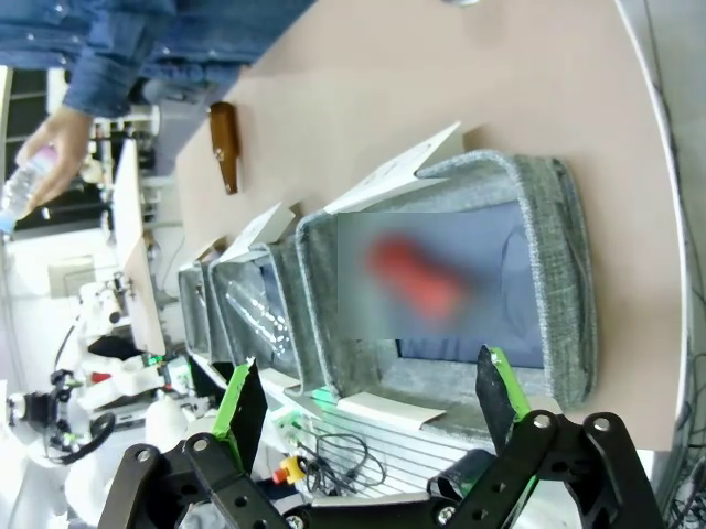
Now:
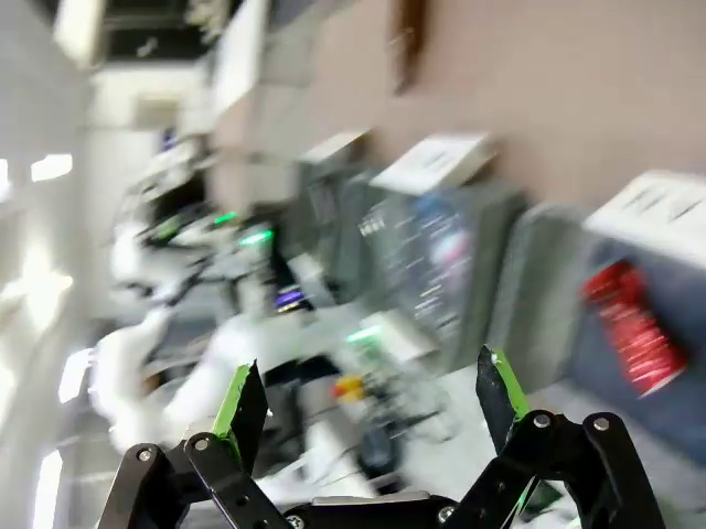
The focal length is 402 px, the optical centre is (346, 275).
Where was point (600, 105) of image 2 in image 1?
[346, 141]
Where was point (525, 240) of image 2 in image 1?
[299, 251]
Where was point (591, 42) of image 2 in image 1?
[330, 99]
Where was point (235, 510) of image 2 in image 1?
on the gripper
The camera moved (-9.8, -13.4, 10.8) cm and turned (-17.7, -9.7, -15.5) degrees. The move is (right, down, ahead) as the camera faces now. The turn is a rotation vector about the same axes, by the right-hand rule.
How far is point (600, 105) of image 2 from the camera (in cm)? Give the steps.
Match in image 1: (346, 141)
Lens distortion: too large to triangulate
Depth by eye ≈ 30.2 cm
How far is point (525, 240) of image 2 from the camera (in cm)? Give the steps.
Match in image 1: (299, 251)
Lens distortion: too large to triangulate
Depth by eye ≈ 30.6 cm
